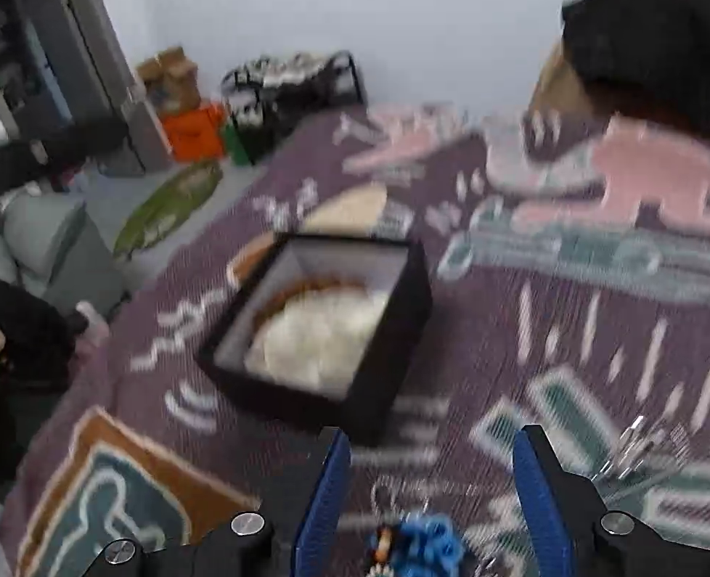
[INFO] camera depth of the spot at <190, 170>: 246.0 cm
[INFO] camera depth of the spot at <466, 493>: 20.6 cm
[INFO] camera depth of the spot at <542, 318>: 26.8 cm
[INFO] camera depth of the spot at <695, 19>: 37.6 cm
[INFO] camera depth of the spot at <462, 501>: 20.3 cm
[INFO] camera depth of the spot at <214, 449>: 26.5 cm
